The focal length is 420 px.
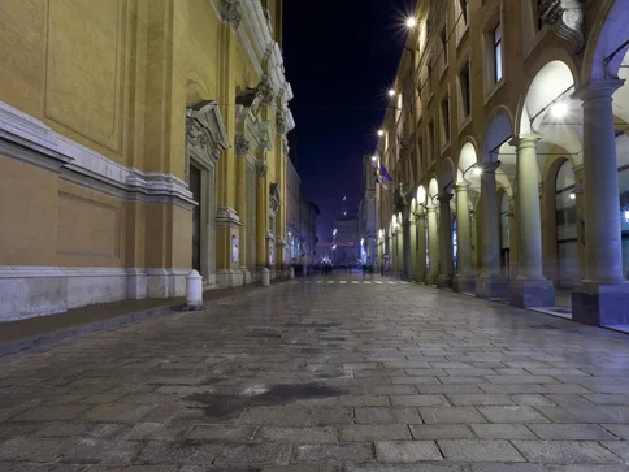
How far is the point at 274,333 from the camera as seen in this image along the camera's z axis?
21.4 feet

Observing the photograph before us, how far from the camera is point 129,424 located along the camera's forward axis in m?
2.83

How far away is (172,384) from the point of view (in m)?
3.77

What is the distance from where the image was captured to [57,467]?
2.25 metres

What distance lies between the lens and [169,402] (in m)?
3.27

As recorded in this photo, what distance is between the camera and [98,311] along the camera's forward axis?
8216mm

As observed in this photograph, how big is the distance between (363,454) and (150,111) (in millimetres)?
11891

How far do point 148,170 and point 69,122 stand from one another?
9.52ft

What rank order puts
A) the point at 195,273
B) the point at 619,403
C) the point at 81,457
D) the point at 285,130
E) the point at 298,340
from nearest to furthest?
the point at 81,457 < the point at 619,403 < the point at 298,340 < the point at 195,273 < the point at 285,130

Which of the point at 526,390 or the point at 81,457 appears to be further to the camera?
the point at 526,390

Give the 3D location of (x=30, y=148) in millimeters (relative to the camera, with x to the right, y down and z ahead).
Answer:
(-4482, -1376, 6873)

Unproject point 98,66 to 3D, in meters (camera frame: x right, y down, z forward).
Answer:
(-5.13, -4.01, 10.26)

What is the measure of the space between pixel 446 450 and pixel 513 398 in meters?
1.20

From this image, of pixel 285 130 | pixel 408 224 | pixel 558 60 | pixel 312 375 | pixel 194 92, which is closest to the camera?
pixel 312 375

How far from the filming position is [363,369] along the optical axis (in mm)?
4211

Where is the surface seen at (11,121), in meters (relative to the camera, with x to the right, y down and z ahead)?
(-4.67, -1.76, 6.71)

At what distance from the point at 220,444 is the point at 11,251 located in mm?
5851

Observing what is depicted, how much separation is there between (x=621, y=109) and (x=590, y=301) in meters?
7.36

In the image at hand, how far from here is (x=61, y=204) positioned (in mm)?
8816

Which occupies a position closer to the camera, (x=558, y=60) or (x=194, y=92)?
(x=558, y=60)

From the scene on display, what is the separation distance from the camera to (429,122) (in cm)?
2155

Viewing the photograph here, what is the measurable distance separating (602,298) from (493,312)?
2516mm

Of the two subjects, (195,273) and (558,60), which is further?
(195,273)
